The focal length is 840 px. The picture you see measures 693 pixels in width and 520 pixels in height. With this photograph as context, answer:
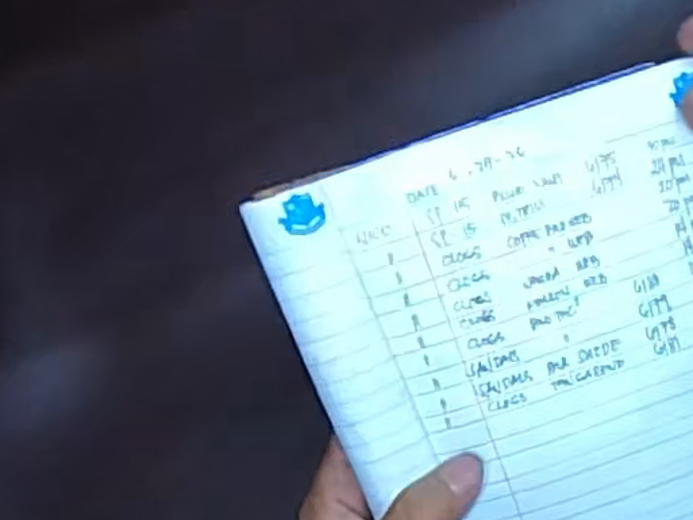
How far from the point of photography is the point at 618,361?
0.29 m

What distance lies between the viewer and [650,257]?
28.8 cm

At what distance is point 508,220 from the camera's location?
0.949ft

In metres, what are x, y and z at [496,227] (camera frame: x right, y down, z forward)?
(0.052, -0.011, 0.290)

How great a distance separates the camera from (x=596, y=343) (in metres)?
0.29

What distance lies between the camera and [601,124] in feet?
0.95

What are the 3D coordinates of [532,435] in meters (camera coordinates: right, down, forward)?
(0.068, 0.064, 0.298)

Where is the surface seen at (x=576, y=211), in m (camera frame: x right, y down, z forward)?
(0.080, -0.017, 0.288)

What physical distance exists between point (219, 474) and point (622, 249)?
26.0cm

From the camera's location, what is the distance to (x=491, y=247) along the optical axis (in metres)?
0.29

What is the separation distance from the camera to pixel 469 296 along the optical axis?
0.29 m

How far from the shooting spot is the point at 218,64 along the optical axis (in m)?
0.52

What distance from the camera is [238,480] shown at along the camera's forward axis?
0.46 metres

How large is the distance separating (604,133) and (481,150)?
1.74 inches
